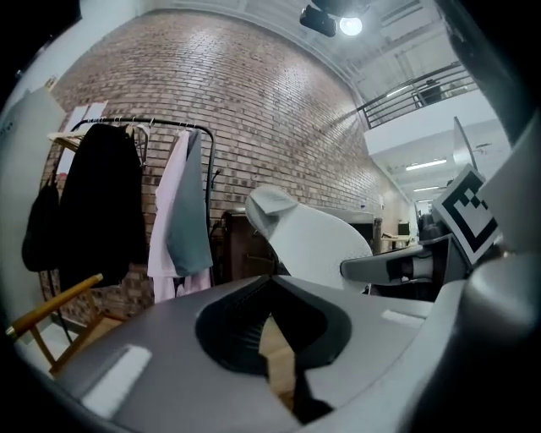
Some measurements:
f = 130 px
how far is the point at <180, 123> from the point at <313, 239> in real life
(Unit: mm)
Answer:
823 mm.
From the point at <389, 189>, how far is the point at <282, 111>? (Unit: mm)
Answer:
4077 mm.
How far away from the viewer does the point at <271, 150> sit? (Unit: mm)
Answer:
1036 mm.
Measured from the camera, is the point at <321, 158> farther than the point at <389, 189>?
Answer:
Nope.
Under 90 mm from the camera, the point at <313, 239>?
Answer:
Nope.
Could you tell me how far apart the point at <353, 128> and the point at <321, 158> really are? (Unit: mm)
Answer:
1702 mm.
Identify whichever of the point at <353, 128> and the point at <180, 123> lies farther from the camera.
Answer:
The point at <353, 128>.
what is distance of the point at <282, 111> to the camera
(Unit: mm)
Answer:
1139 mm.
